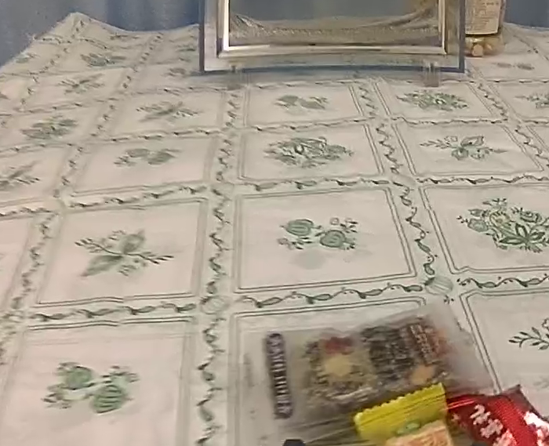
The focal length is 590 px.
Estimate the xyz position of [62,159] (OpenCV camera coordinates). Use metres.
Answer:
(-0.146, -0.046, 0.383)

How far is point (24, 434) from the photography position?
204 mm

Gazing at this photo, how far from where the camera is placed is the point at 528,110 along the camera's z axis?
41.4 centimetres

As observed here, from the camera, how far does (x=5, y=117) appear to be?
1.530 ft

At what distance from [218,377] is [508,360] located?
4.57 inches

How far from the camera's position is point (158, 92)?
47.4 centimetres

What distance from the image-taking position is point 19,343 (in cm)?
24.5

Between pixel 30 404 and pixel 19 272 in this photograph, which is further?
pixel 19 272

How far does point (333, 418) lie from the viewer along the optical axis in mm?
184

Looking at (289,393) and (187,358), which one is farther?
(187,358)

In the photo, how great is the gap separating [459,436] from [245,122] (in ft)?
0.93

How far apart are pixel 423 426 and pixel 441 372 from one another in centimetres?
2.0

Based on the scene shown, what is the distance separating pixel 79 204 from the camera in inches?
13.12

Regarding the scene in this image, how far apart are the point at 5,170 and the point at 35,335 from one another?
178 mm

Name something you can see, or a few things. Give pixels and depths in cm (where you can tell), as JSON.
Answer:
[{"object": "clear dark-printed packet", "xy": [360, 364]}, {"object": "red wrapped candy", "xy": [514, 432], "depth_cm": 16.9}]

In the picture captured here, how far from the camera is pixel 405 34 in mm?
462

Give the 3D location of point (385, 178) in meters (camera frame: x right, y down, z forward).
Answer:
(0.063, -0.026, 0.333)
